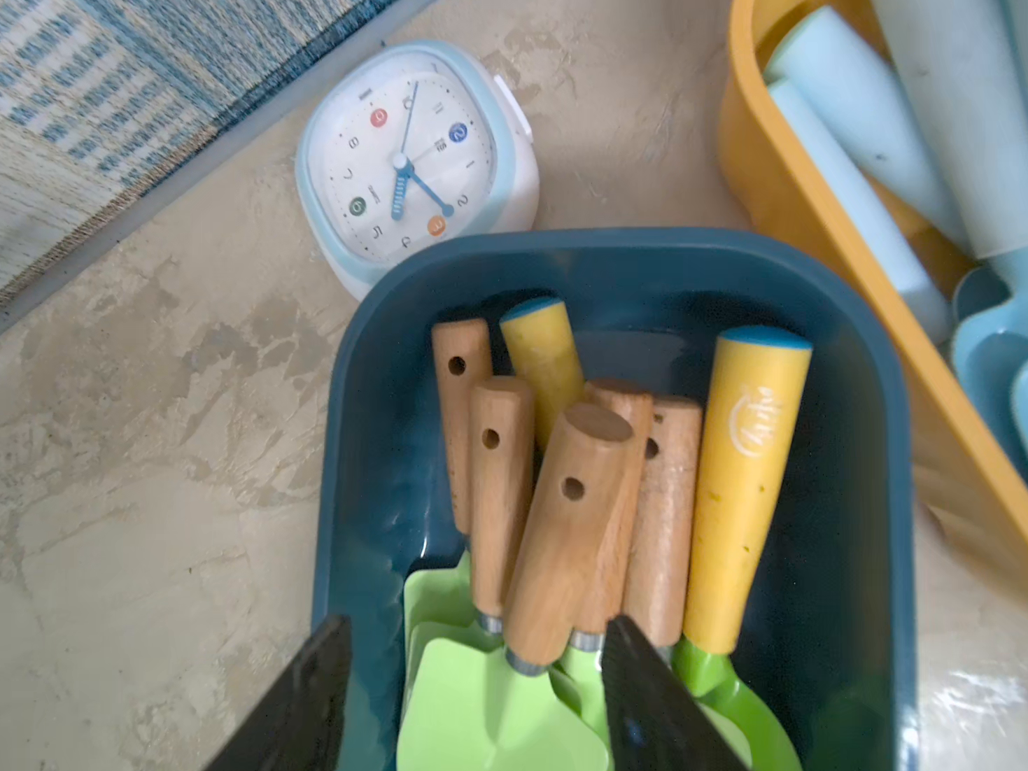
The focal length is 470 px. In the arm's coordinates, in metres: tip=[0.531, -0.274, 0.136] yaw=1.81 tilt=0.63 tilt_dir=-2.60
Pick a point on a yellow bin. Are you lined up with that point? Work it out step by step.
Yellow bin: pixel (973, 490)
Where the gripper would land, going straight down: (521, 567)
Error right in the picture ≈ 0.122 m
Error up in the picture ≈ 0.023 m
Picture right, in the arm's axes = (cos(yaw), sin(yaw)) = (cos(1.81), sin(1.81)) = (-0.237, 0.972)
Picture up, in the arm's axes = (-sin(yaw), cos(yaw)) = (-0.972, -0.237)
Move = error right × picture right + error up × picture up = 0.122 × (-0.237, 0.972) + 0.023 × (-0.972, -0.237) = (-0.051, 0.113) m
Goal = tip + move = (0.531, -0.274) + (-0.051, 0.113) = (0.480, -0.161) m
Length of the move = √((-0.051)² + 0.113²) = 0.124 m
Lined up (within 0.02 m)? 0.124 ≥ 0.02, so no
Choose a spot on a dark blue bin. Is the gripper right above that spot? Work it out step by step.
Dark blue bin: pixel (655, 289)
Where the gripper would land, going straight down: (521, 567)
Error right in the picture ≈ 0.046 m
Error up in the picture ≈ 0.084 m
Picture right, in the arm's axes = (cos(yaw), sin(yaw)) = (cos(1.81), sin(1.81)) = (-0.237, 0.972)
Picture up, in the arm's axes = (-sin(yaw), cos(yaw)) = (-0.972, -0.237)
Move = error right × picture right + error up × picture up = 0.046 × (-0.237, 0.972) + 0.084 × (-0.972, -0.237) = (-0.093, 0.025) m
Goal = tip + move = (0.531, -0.274) + (-0.093, 0.025) = (0.438, -0.249) m
Length of the move = √((-0.093)² + 0.025²) = 0.096 m
Lined up (within 0.02 m)? 0.096 ≥ 0.02, so no
